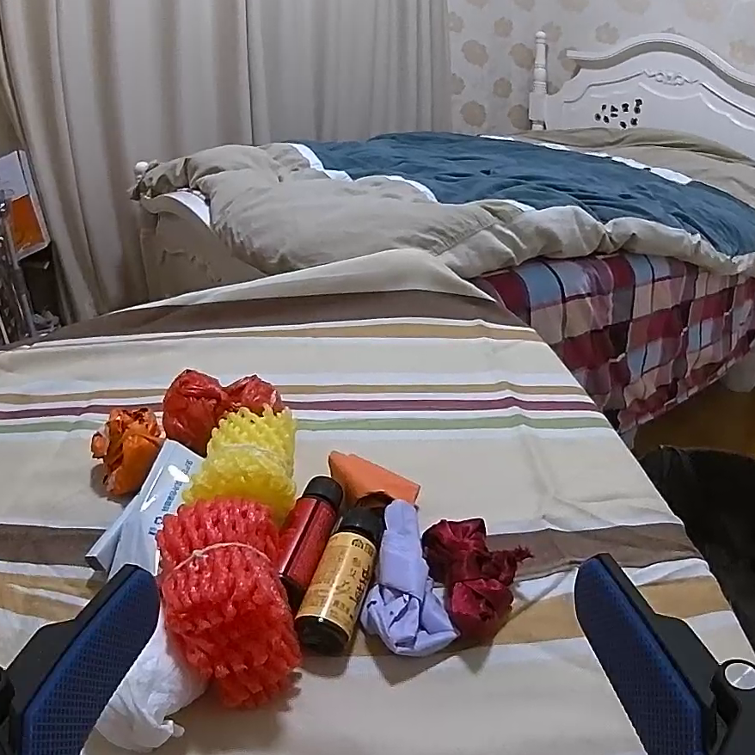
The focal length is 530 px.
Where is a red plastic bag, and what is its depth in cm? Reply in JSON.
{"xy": [207, 402], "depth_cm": 29.9}
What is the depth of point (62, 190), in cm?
158.9
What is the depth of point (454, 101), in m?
2.36
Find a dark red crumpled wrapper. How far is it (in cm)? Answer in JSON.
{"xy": [474, 565], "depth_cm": 22.2}
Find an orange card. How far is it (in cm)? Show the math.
Location: (375, 481)
Edges: (329, 468), (416, 501)
Apparent size = √((416 − 329)² + (501 − 468)²) = 93 px
Physical size ≈ 4.8 cm
Depth = focal length × physical size ÷ apparent size = 530 × 4.8 ÷ 93 = 27.4 cm
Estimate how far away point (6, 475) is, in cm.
29.7
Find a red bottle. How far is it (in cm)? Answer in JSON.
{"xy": [310, 535], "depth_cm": 23.5}
